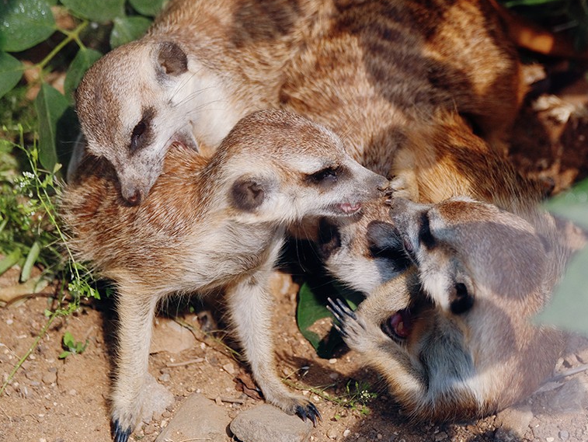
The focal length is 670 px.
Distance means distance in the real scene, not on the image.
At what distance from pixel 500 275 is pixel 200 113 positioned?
1718 mm

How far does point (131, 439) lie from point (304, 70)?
204 centimetres

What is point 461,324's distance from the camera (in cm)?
254

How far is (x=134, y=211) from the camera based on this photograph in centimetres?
290

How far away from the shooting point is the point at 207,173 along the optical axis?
2743 mm

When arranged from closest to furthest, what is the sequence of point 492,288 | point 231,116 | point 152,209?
point 492,288 < point 152,209 < point 231,116

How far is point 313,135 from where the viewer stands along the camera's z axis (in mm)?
2641

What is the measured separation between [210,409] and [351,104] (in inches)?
64.9

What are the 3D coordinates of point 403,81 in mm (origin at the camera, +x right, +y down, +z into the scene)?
(566, -722, 3454)

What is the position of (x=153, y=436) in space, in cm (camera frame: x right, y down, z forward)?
(-59, 90, 279)

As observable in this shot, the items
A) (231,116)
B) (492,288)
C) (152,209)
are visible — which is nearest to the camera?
(492,288)

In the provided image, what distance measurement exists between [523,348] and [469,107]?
1.53m

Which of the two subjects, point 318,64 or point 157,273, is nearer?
point 157,273

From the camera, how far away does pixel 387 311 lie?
285 cm

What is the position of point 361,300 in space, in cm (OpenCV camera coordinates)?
(33, 38, 322)

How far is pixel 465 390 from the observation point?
8.53 ft

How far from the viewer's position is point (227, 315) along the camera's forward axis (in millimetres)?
3213

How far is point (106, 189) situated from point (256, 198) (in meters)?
0.90

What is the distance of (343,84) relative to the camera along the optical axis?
3.47m

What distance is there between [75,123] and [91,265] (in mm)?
790

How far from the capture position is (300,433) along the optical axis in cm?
266

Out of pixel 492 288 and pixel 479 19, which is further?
pixel 479 19

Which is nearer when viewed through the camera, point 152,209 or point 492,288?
point 492,288
